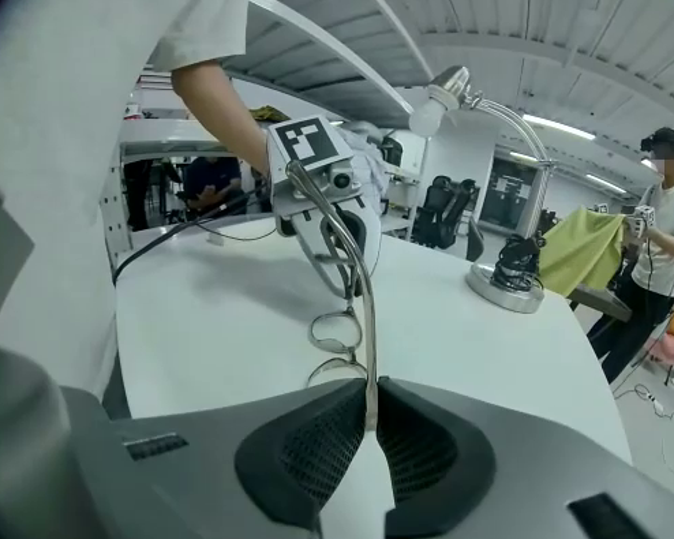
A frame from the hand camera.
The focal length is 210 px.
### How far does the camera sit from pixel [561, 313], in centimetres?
23.9 centimetres.

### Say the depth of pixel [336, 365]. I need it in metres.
0.175 metres.

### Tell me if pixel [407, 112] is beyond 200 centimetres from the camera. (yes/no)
No.

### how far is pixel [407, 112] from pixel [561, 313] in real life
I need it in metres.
1.423 metres.

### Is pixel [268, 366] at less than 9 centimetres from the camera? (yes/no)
No.

